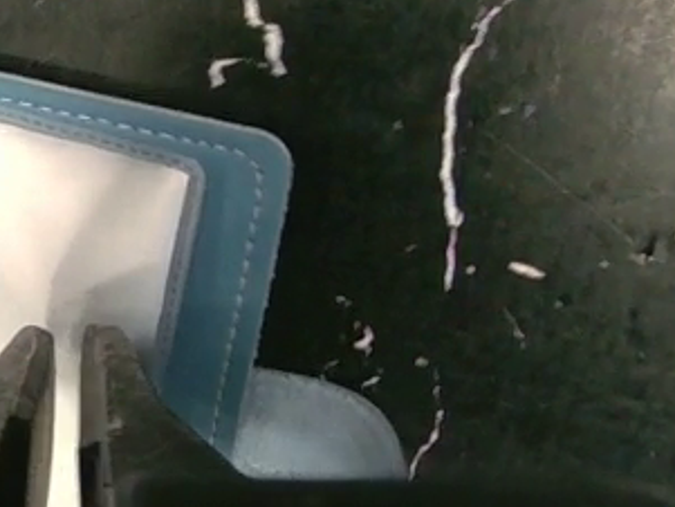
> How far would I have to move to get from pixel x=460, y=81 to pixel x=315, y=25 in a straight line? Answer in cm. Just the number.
2.0
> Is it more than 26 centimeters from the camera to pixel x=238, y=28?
No
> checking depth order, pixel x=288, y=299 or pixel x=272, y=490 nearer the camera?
pixel x=272, y=490
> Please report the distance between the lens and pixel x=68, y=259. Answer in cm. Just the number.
14.2
